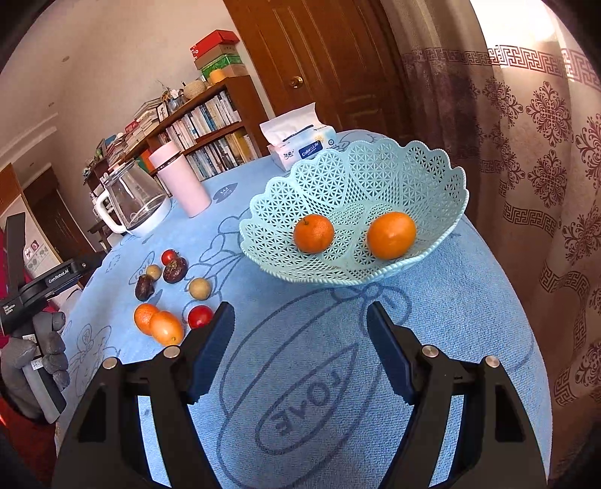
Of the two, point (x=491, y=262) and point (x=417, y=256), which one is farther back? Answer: Point (x=491, y=262).
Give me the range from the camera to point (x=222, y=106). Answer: About 107.4cm.
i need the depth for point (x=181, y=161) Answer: About 38.8cm.
